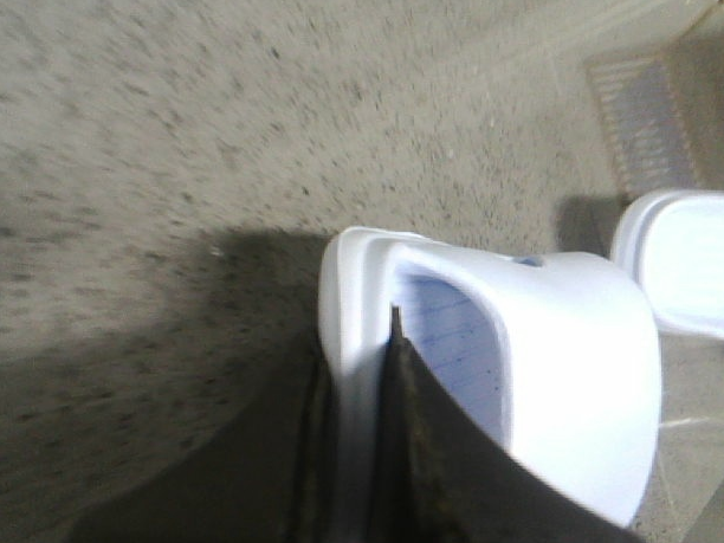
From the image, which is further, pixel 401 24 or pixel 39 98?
pixel 401 24

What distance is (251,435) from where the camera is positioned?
0.080 m

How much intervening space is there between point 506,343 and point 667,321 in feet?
0.798

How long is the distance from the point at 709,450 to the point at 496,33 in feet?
1.132

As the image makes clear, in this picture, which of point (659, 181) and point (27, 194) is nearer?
point (27, 194)

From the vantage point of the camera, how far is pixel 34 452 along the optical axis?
130 mm

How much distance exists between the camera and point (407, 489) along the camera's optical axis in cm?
7.7

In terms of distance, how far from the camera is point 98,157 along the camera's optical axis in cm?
15.5

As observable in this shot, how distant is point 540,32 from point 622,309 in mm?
279

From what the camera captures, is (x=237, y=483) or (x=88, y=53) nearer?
(x=237, y=483)

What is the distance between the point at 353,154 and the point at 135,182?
9.4cm

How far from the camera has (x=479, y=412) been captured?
0.168 metres

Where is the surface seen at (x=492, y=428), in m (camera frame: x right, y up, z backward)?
(0.036, -0.043, -0.164)

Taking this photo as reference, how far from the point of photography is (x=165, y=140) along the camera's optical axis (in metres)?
0.170

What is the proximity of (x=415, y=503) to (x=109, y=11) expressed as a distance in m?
0.162

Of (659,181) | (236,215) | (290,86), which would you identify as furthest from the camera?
(659,181)

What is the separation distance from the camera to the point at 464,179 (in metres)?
0.286

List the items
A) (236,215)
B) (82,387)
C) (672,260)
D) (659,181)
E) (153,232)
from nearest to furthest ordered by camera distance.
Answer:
1. (82,387)
2. (153,232)
3. (236,215)
4. (672,260)
5. (659,181)

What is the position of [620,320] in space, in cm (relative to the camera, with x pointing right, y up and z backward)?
(8.5, -1.6, -19.3)

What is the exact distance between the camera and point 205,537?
54 mm

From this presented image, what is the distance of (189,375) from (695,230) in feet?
1.072

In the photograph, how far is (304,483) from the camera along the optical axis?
0.256ft

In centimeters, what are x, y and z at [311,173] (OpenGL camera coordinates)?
(-1.8, 3.6, -21.1)
